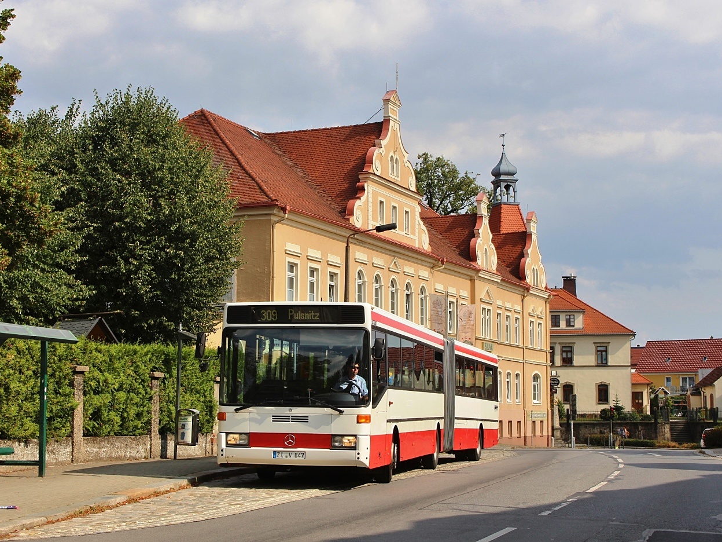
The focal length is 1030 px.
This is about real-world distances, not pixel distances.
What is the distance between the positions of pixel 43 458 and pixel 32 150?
52.5ft

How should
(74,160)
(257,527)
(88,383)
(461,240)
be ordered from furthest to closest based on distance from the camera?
1. (461,240)
2. (74,160)
3. (88,383)
4. (257,527)

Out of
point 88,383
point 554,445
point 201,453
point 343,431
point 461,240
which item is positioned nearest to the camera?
point 343,431

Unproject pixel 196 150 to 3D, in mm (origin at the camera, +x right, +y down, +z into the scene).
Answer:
(-5532, -4055, 34608)

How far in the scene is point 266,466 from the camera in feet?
59.5

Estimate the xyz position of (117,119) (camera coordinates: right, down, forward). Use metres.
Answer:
(-8.04, -4.99, 33.91)

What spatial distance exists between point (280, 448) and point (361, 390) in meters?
1.70

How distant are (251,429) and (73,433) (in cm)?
641

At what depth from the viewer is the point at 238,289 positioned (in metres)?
40.0

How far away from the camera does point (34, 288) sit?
97.9 ft

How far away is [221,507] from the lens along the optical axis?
581 inches

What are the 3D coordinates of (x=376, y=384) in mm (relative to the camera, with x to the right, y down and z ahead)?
(282, 2004, 18288)

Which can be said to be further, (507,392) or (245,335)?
(507,392)

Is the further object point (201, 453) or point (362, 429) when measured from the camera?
point (201, 453)

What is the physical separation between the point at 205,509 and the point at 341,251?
31.1 metres

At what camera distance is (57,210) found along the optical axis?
33541 millimetres

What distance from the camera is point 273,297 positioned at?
3927cm

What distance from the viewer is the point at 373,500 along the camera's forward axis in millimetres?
16302

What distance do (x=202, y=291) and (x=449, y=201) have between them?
44673 mm

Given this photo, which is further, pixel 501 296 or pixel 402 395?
pixel 501 296

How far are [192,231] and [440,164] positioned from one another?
146 feet

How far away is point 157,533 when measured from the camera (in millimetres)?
12098

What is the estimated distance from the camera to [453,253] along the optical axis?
6109 centimetres
